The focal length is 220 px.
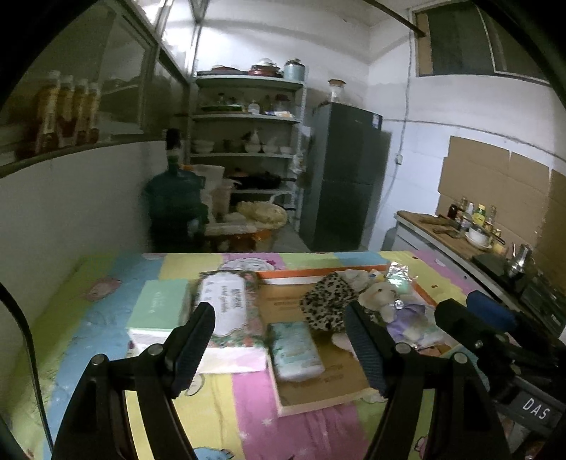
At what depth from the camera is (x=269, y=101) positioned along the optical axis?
1.857 m

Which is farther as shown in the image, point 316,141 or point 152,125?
point 316,141

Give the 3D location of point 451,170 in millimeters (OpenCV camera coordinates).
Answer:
(1285, -575, 1177)

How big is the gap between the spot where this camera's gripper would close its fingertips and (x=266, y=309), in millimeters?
199

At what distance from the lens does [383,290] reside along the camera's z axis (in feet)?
0.844

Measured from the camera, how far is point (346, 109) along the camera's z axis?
60.56 inches

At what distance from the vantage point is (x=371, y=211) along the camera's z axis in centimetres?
218.6

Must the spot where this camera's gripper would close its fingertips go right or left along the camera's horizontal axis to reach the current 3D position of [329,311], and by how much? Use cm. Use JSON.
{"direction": "right", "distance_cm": 6.4}

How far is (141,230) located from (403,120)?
226.1cm

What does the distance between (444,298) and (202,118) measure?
2003 mm

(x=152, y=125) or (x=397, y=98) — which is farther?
(x=397, y=98)

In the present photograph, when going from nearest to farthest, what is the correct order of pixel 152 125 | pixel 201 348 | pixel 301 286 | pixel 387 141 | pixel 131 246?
1. pixel 201 348
2. pixel 301 286
3. pixel 131 246
4. pixel 152 125
5. pixel 387 141

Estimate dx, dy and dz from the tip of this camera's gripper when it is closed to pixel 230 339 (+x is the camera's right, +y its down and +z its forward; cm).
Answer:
(-5.0, 5.7, 6.9)

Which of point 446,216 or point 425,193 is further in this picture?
point 425,193

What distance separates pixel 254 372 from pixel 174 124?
1.969m

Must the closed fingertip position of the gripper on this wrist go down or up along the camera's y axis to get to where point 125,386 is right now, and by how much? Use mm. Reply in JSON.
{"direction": "down", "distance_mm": 21}

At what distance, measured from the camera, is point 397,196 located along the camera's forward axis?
1.860 metres

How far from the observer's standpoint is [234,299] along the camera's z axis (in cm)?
25.2

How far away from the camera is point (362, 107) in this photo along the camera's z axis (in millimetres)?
2082

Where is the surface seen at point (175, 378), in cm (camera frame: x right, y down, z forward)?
(-3.8, 4.8, 6.2)

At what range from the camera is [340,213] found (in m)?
2.072

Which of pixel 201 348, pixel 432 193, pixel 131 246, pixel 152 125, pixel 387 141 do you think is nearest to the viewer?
pixel 201 348

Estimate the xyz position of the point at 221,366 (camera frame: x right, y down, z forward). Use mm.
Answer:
(-64, 130, 205)

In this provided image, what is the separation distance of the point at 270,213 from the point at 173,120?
1247 millimetres

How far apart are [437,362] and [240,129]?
7.352ft

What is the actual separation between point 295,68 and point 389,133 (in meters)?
1.136

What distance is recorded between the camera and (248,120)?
1862 mm
